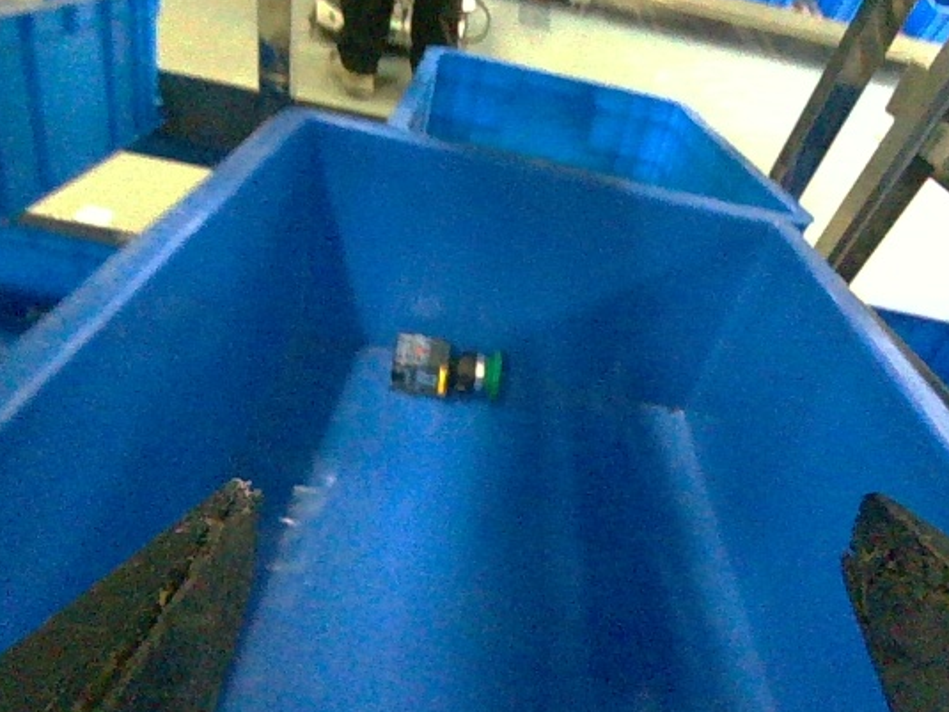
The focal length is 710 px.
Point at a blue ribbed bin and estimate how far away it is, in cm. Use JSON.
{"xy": [463, 98], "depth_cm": 85.8}
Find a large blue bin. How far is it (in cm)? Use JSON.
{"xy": [582, 565], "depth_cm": 42.5}
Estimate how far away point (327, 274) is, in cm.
51.4
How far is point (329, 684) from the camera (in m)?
0.336
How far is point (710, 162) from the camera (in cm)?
74.2
